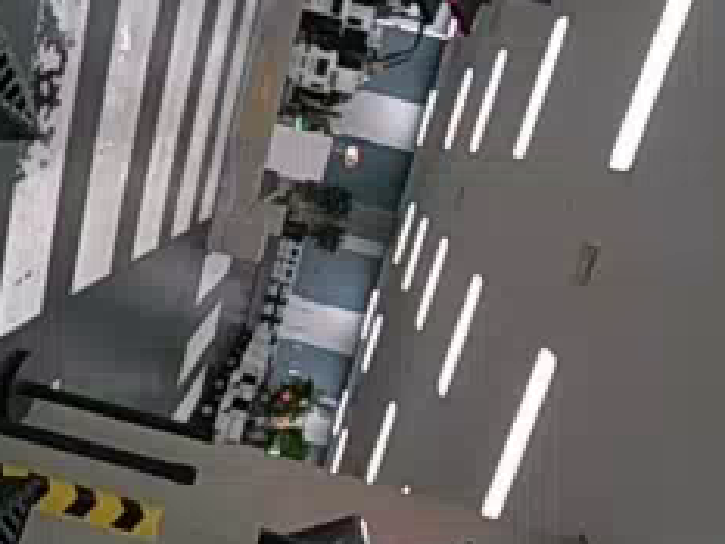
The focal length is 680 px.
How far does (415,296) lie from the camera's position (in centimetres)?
994.1

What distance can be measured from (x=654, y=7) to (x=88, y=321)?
3.847 m

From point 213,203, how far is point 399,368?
13.899 feet

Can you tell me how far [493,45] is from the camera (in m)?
9.542

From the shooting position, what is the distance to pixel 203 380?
9233 mm

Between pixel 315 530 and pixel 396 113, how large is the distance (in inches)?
547.03

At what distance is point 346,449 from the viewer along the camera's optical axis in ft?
39.500

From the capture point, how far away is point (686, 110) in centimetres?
361.2

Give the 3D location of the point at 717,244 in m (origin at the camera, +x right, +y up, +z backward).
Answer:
(1.442, 0.109, -2.978)

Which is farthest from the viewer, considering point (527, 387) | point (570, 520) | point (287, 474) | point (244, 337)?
point (244, 337)

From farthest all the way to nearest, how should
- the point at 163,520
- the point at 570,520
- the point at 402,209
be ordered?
the point at 402,209
the point at 570,520
the point at 163,520

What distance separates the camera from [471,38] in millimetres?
11504

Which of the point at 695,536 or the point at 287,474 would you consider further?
the point at 287,474

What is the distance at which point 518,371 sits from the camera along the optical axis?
4.904 m

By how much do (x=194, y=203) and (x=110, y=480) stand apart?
337.1 cm

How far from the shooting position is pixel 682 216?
10.895 ft

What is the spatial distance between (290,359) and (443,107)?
6755mm

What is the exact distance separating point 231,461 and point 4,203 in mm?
1519

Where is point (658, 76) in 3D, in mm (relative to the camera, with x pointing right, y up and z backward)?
(1613, 1080, -4016)

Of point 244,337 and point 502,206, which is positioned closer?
point 502,206

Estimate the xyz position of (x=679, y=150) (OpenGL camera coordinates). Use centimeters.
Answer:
(152.4, 58.5, -352.6)

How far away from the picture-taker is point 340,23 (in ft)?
29.413

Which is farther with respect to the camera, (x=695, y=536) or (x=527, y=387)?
(x=527, y=387)
